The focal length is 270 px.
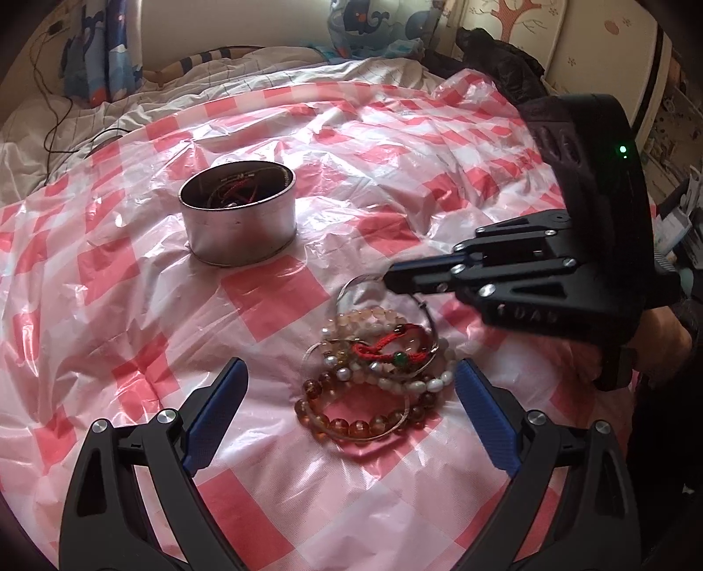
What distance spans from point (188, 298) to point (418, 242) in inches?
7.62

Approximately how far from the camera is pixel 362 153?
1.080 feet

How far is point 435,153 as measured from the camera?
0.32 m

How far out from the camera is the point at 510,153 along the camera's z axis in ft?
1.44

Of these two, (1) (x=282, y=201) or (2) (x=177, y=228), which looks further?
(2) (x=177, y=228)

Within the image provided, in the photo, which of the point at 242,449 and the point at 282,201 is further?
the point at 282,201

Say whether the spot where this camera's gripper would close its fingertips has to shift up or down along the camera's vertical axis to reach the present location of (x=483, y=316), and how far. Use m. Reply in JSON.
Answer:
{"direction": "up", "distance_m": 0.020}

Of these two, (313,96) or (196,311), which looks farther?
(313,96)

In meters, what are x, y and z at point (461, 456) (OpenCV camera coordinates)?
(0.061, 0.093, 0.118)

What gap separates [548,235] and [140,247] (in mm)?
296

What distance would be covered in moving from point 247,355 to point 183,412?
0.251 feet

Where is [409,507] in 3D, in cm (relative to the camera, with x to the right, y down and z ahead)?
(3.0, 11.0, 9.9)

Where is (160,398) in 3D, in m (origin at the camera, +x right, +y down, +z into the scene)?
(-0.112, 0.066, 0.122)

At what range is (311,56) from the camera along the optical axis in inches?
27.64

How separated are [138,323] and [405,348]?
0.610ft

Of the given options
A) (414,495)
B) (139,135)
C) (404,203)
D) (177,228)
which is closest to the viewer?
(414,495)

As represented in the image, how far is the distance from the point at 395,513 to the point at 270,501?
6.2 centimetres

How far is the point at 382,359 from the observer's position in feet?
0.50

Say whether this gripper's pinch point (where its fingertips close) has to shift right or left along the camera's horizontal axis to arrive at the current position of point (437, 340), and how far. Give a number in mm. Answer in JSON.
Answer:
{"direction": "right", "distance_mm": 59}

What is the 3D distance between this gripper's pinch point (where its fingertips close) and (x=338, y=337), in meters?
0.04

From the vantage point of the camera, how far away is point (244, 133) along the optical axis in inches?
12.45

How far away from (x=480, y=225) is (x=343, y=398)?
0.686ft

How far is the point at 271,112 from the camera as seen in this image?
0.37m

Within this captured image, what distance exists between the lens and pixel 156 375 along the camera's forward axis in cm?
13.0

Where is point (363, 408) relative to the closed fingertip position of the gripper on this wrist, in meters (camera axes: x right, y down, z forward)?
(0.008, 0.036, 0.015)

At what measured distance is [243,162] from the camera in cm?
22.4

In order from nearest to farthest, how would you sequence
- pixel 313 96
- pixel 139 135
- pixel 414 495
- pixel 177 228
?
1. pixel 414 495
2. pixel 177 228
3. pixel 139 135
4. pixel 313 96
